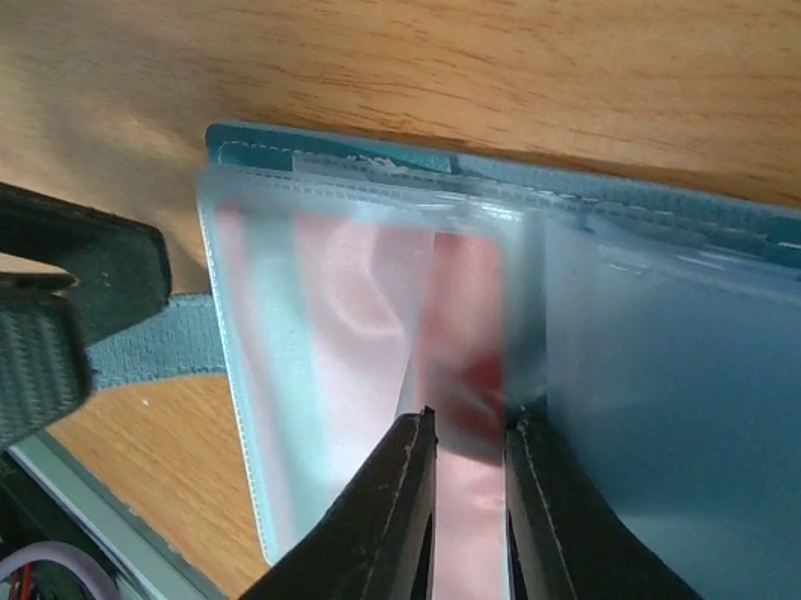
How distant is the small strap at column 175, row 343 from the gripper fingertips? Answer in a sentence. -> From the fingertips, the distance to the small strap at column 175, row 343 comes to 7.2 centimeters.
